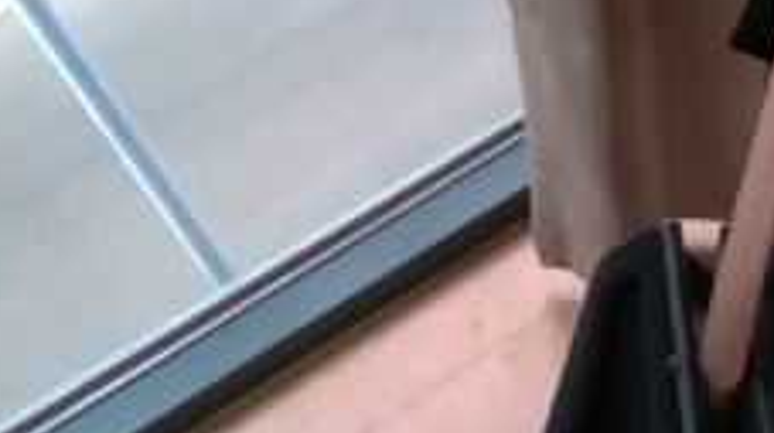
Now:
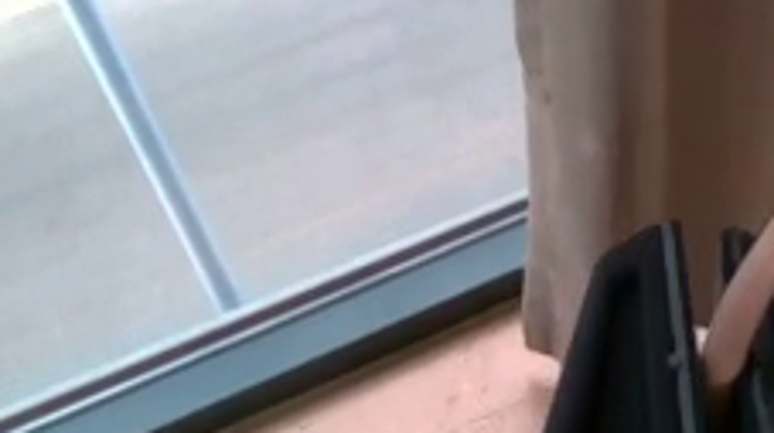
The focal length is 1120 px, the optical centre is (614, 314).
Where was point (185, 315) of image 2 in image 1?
[189, 297]
